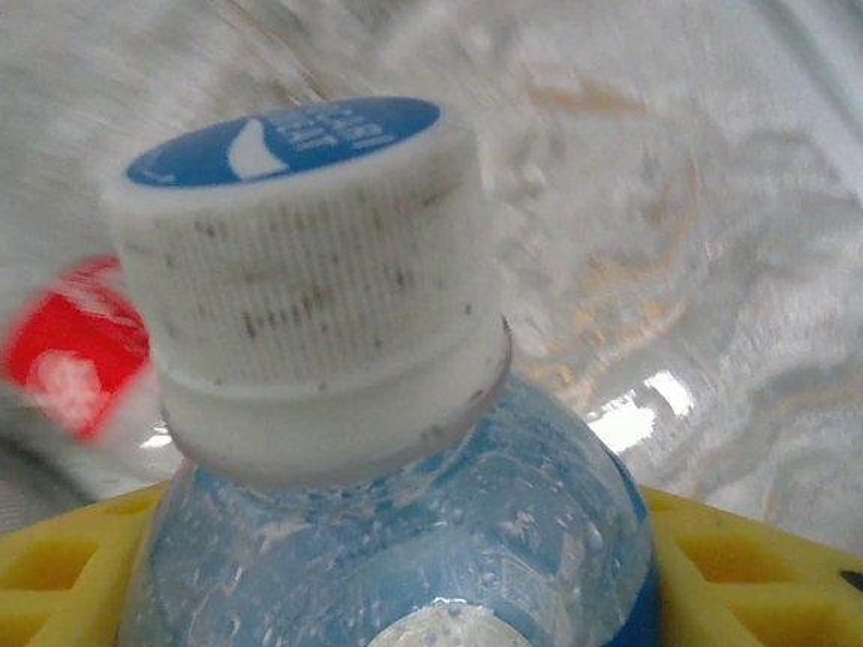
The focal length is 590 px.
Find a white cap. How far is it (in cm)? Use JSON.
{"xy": [304, 249], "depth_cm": 5.3}
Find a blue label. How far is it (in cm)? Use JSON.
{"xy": [282, 144], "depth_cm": 6.2}
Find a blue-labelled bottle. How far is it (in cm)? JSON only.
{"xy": [378, 490], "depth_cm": 6.1}
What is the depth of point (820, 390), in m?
0.231
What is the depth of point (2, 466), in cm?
28.3
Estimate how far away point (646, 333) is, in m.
0.235
